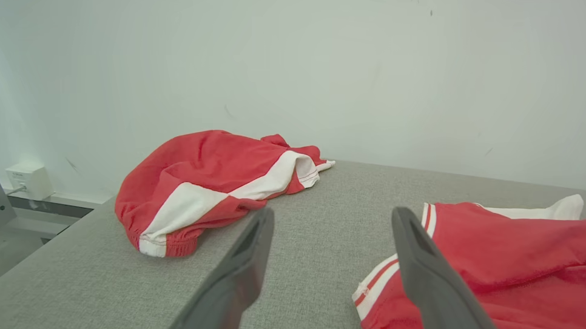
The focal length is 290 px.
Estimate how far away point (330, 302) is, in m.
0.24
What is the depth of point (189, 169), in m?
0.33
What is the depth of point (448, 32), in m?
0.55
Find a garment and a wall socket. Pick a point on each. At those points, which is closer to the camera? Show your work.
Garment: pixel (209, 176), depth: about 34.5 cm
Wall socket: pixel (28, 175), depth: about 74.6 cm
Depths: 34.5 < 74.6
Closer to the camera: garment
